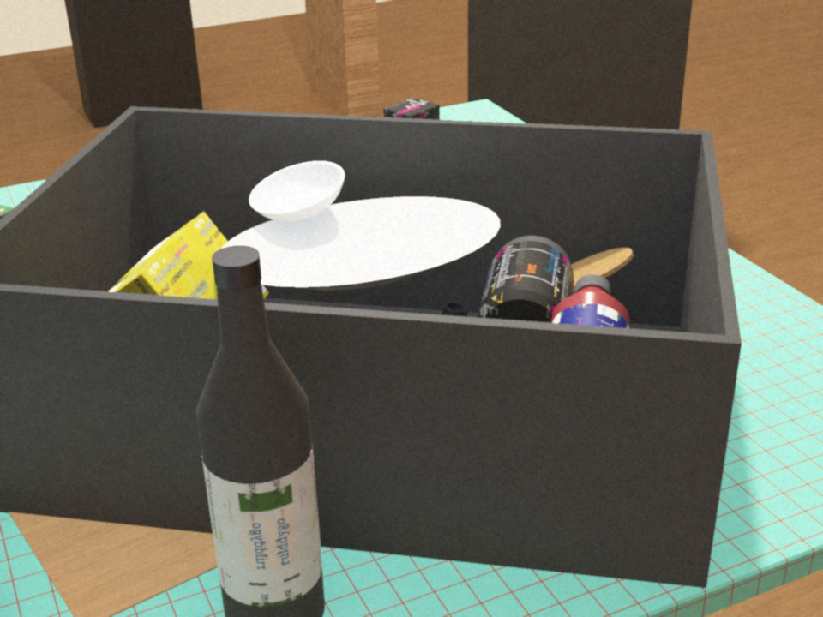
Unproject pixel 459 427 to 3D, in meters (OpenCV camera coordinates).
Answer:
(0.035, 0.088, 0.831)

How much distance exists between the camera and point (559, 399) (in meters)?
0.803

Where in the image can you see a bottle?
(258,458)

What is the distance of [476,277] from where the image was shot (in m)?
1.212

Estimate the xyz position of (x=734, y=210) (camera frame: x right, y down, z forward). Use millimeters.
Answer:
(1012, -308, 3531)

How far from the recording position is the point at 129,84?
168.21 inches

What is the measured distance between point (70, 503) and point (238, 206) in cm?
40.3

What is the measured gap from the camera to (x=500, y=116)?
177.6 cm

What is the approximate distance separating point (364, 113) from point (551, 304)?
11.375ft

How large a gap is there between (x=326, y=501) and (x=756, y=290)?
619 mm

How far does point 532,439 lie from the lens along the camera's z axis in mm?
824

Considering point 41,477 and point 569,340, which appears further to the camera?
point 41,477

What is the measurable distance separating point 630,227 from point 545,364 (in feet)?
1.319

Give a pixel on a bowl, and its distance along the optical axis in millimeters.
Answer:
(297,191), 1132 millimeters

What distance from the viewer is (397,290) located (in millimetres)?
1237

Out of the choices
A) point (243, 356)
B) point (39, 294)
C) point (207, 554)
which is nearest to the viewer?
point (243, 356)

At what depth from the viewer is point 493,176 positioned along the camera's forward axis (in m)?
1.150

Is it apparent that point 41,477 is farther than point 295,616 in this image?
Yes

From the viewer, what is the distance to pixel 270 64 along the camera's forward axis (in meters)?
4.935
